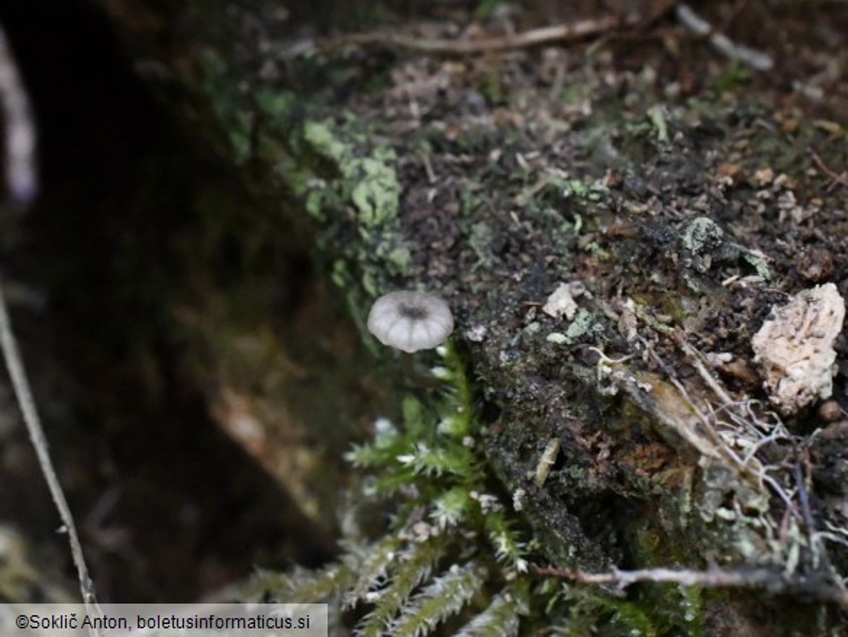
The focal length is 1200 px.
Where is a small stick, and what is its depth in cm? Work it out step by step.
Pixel: (483, 42)
Endpoints: (332, 45), (616, 25)
Size in pixels = sqrt((616 - 332)**2 + (45 - 25)**2) = 285 px
True size ~ 3.7 cm
Depth = focal length * true size / size in pixels = 1200 * 3.7 / 285 = 15.6 cm
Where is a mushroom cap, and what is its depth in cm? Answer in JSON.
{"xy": [410, 321], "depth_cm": 12.4}
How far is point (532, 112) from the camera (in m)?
0.14
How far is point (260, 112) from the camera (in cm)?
15.2
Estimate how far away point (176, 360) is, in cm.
18.7
